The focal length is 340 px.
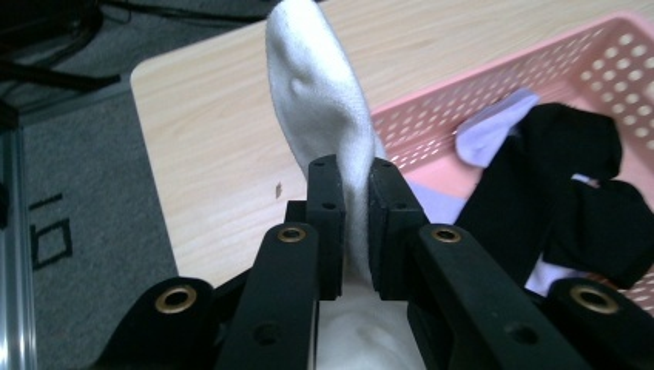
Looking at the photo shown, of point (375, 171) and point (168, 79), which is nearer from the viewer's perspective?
point (375, 171)

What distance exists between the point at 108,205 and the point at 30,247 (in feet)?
0.80

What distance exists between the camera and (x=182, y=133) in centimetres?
35.8

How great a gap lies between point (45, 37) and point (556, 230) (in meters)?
1.69

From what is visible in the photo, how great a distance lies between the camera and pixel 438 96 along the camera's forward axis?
0.28 m

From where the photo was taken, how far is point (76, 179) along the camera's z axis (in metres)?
1.06

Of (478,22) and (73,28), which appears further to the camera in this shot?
(73,28)

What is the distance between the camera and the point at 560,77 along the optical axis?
354mm

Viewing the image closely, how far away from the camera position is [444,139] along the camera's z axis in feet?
1.11

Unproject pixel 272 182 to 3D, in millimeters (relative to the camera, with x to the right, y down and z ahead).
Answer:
(-55, -3, 333)

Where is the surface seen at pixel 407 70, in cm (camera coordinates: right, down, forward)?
(9.2, -13.1, 38.1)

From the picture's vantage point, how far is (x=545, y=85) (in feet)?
1.17

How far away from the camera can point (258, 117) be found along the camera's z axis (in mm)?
362

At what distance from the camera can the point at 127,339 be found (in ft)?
0.17

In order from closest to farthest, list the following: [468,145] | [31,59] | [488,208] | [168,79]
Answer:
[488,208] → [468,145] → [168,79] → [31,59]

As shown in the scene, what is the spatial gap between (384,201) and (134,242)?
1.08 meters

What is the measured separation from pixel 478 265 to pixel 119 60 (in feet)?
4.91

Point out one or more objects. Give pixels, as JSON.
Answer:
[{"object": "sock", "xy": [323, 116]}]
